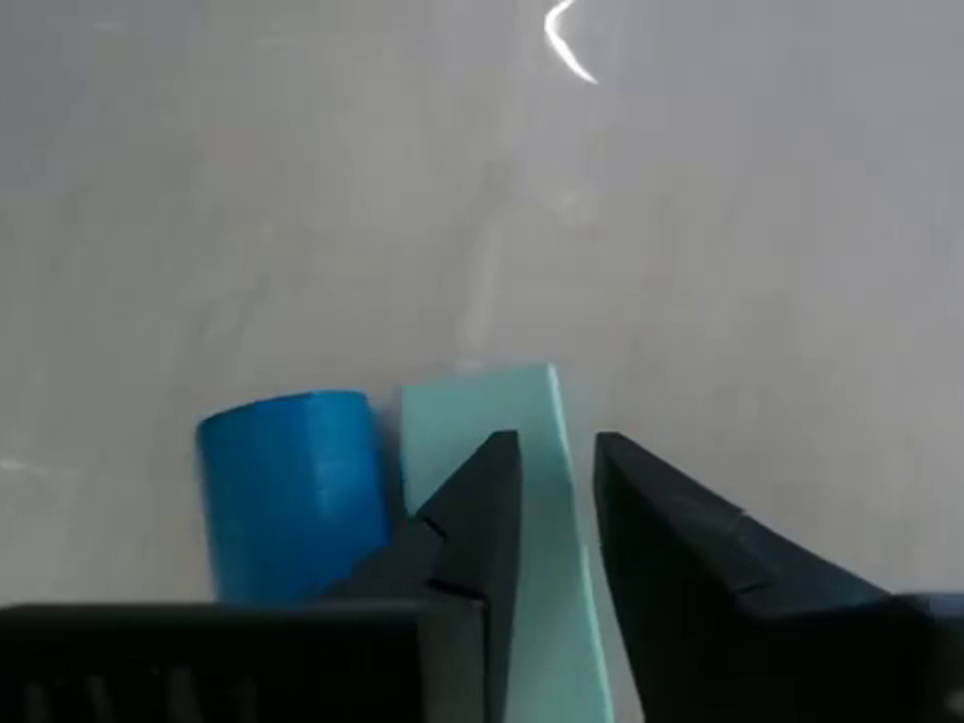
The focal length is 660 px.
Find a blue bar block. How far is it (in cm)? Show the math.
Position in the image: (296, 513)
Edge pixels: (205, 509), (380, 488)
Size in the image = sqrt((380 - 205)**2 + (509 - 488)**2) = 176 px
Physical size ~ 2.6 cm
Depth = focal length * physical size / size in the image = 660 * 2.6 / 176 = 9.8 cm
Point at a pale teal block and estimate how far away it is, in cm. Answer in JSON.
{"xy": [460, 408], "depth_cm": 10.7}
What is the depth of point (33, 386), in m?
0.131
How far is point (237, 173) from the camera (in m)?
0.136
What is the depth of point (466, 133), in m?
0.134
